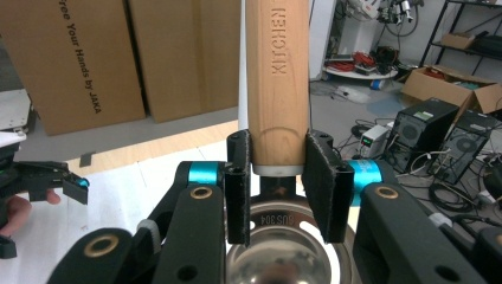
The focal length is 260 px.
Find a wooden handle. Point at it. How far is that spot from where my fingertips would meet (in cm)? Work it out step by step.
Where the fingertips would meet: at (271, 156), depth ≈ 11.2 cm
Wooden handle: at (276, 17), depth ≈ 9.5 cm
Forward = object depth - fingertip depth = 9.5 - 11.2 = -1.7 cm
Right of the fingertips ≈ 0.1 cm
Down from the fingertips ≈ -5.3 cm
Total distance = sqrt(forward^2 + right^2 + down^2) = sqrt((-1.7)^2 + 0.1^2 + (-5.3)^2) = 5.6 cm
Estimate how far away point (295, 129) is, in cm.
10.4
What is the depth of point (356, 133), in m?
1.911
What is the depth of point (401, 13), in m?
2.423
